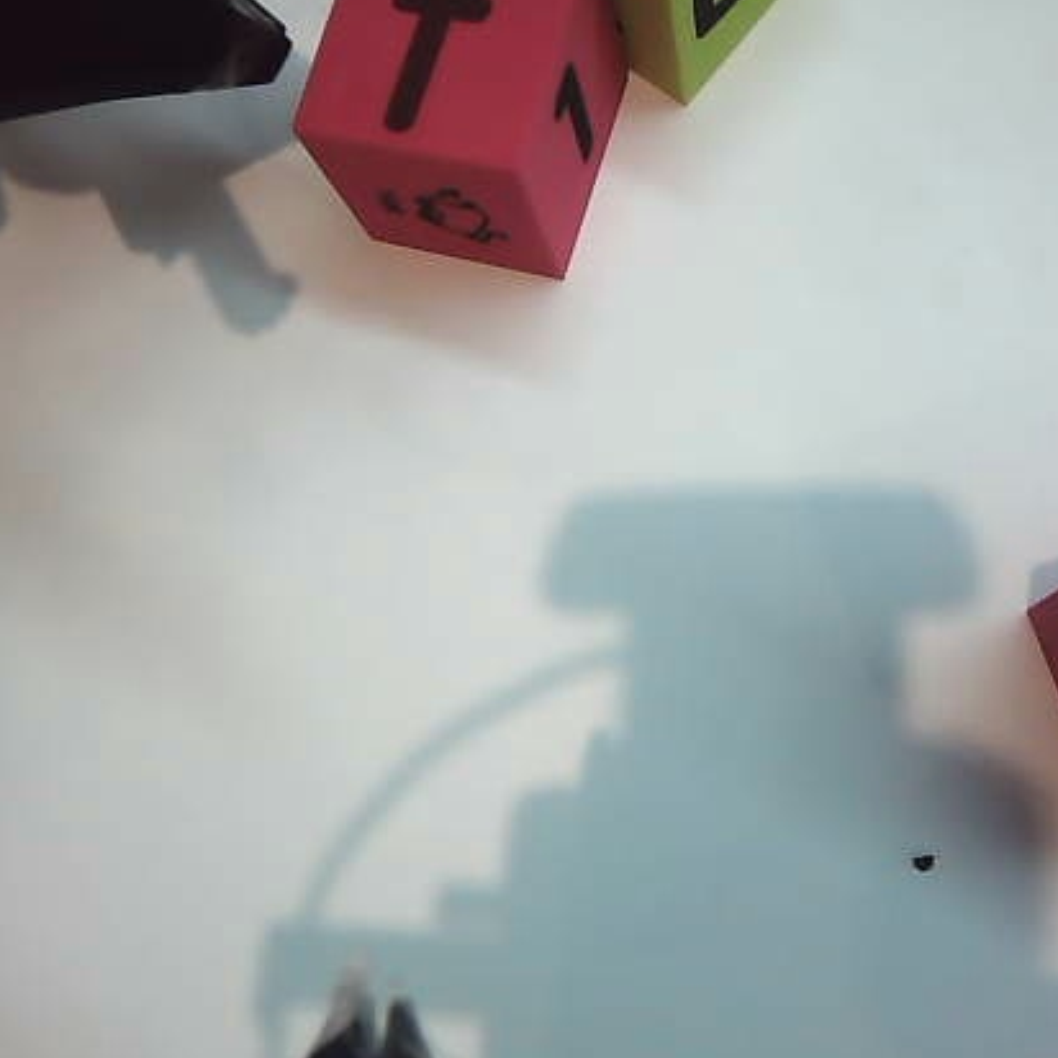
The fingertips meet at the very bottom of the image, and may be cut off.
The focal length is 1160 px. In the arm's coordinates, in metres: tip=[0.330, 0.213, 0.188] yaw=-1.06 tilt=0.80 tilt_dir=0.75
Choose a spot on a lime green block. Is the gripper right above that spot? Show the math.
Lime green block: pixel (689, 11)
Where the gripper would land: (623, 918)
Offset right in the picture ≈ 0.020 m
Offset up in the picture ≈ 0.180 m
Picture right, in the arm's axes = (cos(yaw), sin(yaw)) = (cos(-1.06), sin(-1.06)) = (0.489, -0.872)
Picture up, in the arm's axes = (-sin(yaw), cos(yaw)) = (0.872, 0.489)
Move = offset right · picture right + offset up · picture up = 0.020 · (0.489, -0.872) + 0.180 · (0.872, 0.489) = (0.167, 0.071) m
Goal = tip + move = (0.330, 0.213) + (0.167, 0.071) = (0.497, 0.284) m
Distance to move = √(0.167² + 0.071²) = 0.181 m
Lined up (within 0.02 m)? 0.181 ≥ 0.02, so no
